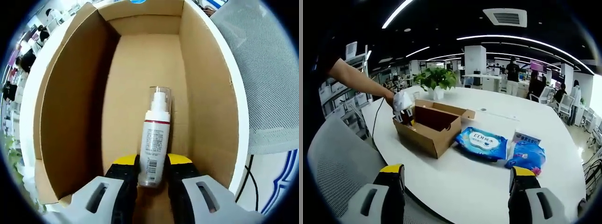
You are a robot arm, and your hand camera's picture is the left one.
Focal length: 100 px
depth reading for the open cardboard shoe box at 74,116 (cm)	9.3
measured depth of the point at 74,148 (cm)	8.5
depth to the white pump bottle at 154,140 (cm)	10.0
nearer to lens (the point at 97,50 / the point at 177,174)	point at 177,174
